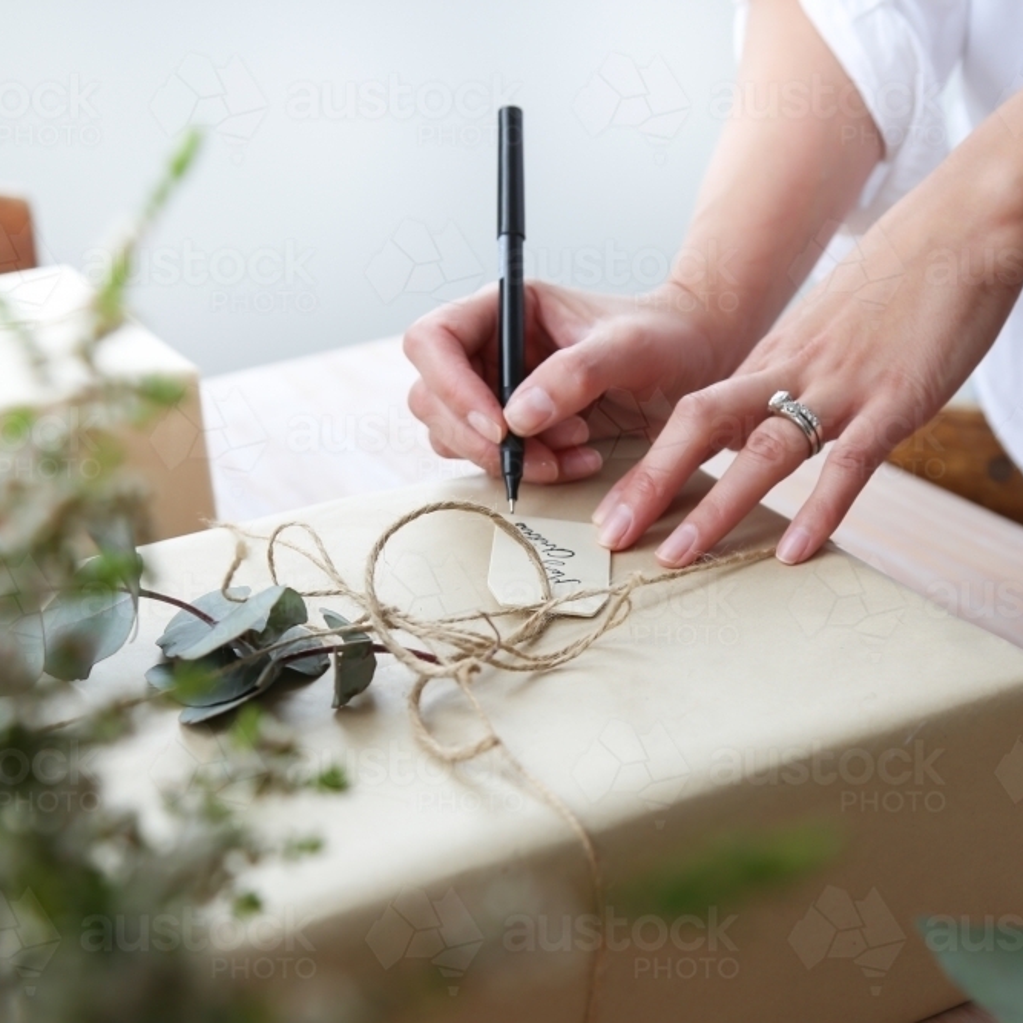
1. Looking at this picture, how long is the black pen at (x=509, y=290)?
About 15.3 cm.
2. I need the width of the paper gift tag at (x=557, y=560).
About 3.9 cm.
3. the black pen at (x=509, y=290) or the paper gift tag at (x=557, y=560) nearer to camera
The paper gift tag.
